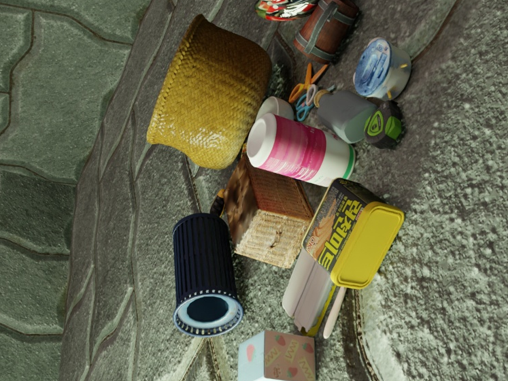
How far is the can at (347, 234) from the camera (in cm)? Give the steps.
Edge pixels: (378, 197), (332, 281)
Actual span across the view ≈ 13.9 cm
Span in pixels = √((378 − 332)² + (281 − 197)²) = 96 px
Focal length ≈ 620 px
Depth = focal length × actual span ÷ span in pixels = 620 × 13.9 ÷ 96 = 89.8 cm
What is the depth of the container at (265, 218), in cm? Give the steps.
Edge pixels: (218, 193), (304, 236)
Actual span across the view ≈ 17.7 cm
Span in pixels = √((304 − 218)² + (236 − 193)²) = 96 px
Depth = focal length × actual span ÷ span in pixels = 620 × 17.7 ÷ 96 = 114.3 cm
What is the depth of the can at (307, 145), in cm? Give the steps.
Edge pixels: (248, 136), (353, 167)
Actual span across the view ≈ 17.9 cm
Span in pixels = √((353 − 248)² + (167 − 136)²) = 109 px
Depth = focal length × actual span ÷ span in pixels = 620 × 17.9 ÷ 109 = 101.8 cm
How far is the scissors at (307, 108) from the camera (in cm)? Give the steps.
Edge pixels: (332, 85), (296, 120)
Actual span across the view ≈ 9.6 cm
Span in pixels = √((332 − 296)² + (120 − 85)²) = 50 px
Depth = focal length × actual span ÷ span in pixels = 620 × 9.6 ÷ 50 = 119.0 cm
